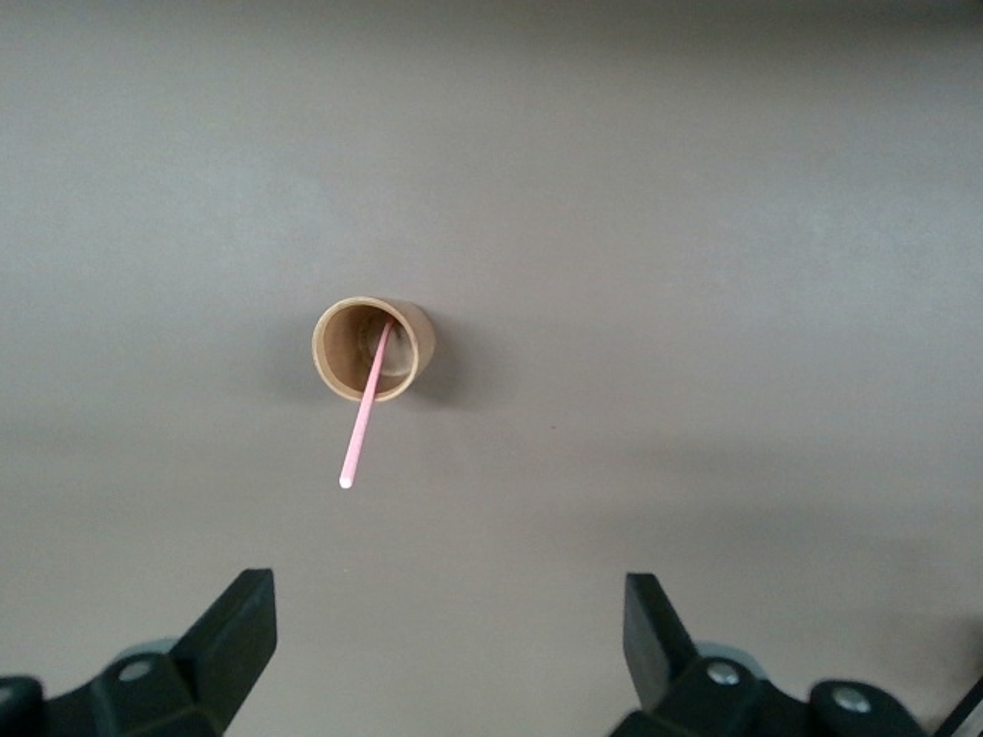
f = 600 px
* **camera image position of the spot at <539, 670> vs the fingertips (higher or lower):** lower
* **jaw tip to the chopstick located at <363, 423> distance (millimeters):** 281
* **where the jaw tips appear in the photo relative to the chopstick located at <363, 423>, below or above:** below
